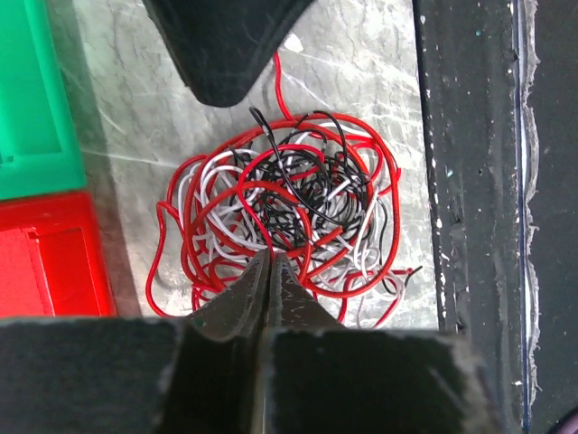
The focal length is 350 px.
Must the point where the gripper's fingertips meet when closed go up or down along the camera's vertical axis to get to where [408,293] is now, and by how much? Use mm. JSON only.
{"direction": "down", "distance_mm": 31}

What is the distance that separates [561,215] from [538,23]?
0.124 m

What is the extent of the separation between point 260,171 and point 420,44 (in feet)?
0.412

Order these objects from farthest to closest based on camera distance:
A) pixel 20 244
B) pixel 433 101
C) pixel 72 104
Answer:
1. pixel 433 101
2. pixel 72 104
3. pixel 20 244

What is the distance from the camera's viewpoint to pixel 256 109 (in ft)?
0.603

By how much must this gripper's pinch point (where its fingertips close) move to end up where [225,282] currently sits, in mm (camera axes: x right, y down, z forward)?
(-28, 17, 44)

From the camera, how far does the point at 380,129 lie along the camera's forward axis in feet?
0.685

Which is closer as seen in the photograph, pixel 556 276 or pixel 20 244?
pixel 20 244

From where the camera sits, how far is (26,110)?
0.448 ft

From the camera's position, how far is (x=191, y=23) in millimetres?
66

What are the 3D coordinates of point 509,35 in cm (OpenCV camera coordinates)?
(13.5, -11.1, 21.2)

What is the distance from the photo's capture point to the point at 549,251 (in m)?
0.242

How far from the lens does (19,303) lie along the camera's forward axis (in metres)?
0.143

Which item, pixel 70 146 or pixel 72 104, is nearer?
pixel 70 146

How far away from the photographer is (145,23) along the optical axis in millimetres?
176

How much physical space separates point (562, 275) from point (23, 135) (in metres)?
0.324

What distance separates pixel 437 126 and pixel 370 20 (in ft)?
0.240

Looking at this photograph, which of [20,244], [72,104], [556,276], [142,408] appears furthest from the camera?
[556,276]

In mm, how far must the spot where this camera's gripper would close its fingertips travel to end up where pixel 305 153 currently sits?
58

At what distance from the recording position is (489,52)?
0.212m

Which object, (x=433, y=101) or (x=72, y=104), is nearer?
(x=72, y=104)

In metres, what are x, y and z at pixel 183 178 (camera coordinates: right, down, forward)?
(-0.055, -0.022, 0.188)

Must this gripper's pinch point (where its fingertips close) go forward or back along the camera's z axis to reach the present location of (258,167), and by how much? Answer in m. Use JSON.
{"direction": "forward", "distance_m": 0.019}

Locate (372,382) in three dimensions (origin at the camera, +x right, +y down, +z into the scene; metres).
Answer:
(0.007, 0.014, 0.031)

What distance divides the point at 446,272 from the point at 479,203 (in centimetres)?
4.9

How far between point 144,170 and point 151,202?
0.018 metres

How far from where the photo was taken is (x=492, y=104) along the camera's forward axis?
0.716 feet
